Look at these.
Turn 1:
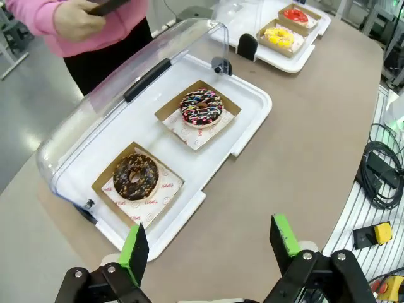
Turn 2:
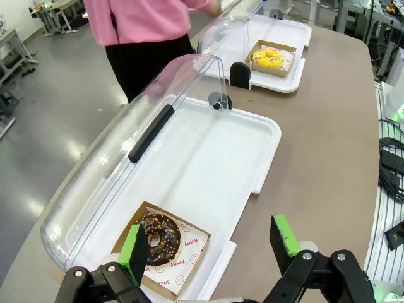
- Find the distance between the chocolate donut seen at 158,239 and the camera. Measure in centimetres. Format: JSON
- {"value_cm": 37.2}
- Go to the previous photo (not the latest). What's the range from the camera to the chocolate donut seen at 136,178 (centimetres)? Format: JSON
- {"value_cm": 43.1}
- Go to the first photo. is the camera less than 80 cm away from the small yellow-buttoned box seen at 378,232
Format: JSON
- {"value": true}
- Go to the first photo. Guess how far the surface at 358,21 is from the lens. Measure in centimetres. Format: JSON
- {"value_cm": 212.4}
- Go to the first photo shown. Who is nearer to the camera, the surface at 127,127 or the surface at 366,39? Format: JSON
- {"value": "surface at 127,127"}
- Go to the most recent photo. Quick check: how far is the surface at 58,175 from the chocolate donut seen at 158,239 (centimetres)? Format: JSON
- {"value_cm": 168.2}
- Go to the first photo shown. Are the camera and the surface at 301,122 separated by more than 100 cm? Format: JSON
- {"value": false}
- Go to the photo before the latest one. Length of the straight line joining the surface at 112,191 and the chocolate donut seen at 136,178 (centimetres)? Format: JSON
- {"value_cm": 5.9}
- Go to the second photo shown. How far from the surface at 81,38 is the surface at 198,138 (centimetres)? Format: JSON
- {"value_cm": 389.9}
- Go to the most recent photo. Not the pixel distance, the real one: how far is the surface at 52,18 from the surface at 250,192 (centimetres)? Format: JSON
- {"value_cm": 525.8}
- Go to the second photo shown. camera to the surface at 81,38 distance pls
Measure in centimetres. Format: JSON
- {"value_cm": 318.9}
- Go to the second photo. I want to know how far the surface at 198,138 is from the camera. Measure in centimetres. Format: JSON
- {"value_cm": 51.2}
